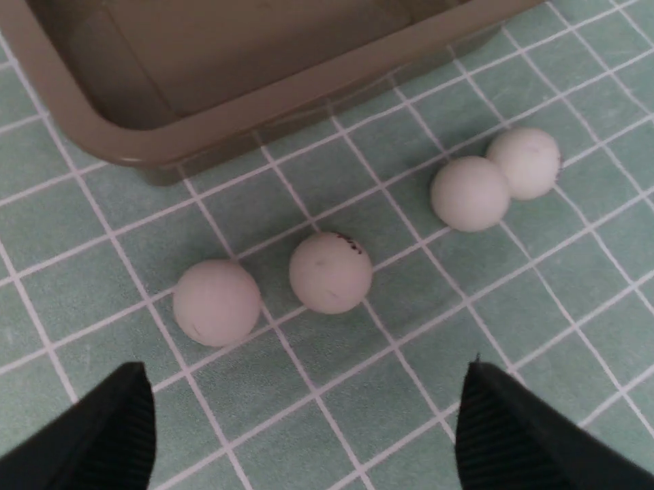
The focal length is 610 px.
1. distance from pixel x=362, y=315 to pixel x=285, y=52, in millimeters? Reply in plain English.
Straight line: 145 millimeters.
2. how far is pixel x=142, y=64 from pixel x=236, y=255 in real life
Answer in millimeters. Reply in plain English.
That's roughly 108 millimeters.
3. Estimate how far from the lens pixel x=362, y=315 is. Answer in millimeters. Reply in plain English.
Maybe 288 millimeters.
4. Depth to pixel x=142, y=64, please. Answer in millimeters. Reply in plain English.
Depth: 302 millimeters.
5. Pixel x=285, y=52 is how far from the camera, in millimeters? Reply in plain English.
325 millimeters.
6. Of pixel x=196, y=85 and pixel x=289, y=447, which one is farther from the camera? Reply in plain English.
Pixel x=196, y=85 is the more distant one.
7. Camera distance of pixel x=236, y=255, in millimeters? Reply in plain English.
Roughly 283 millimeters from the viewpoint.
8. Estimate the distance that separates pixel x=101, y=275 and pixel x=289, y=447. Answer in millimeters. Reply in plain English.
It comes to 110 millimeters.
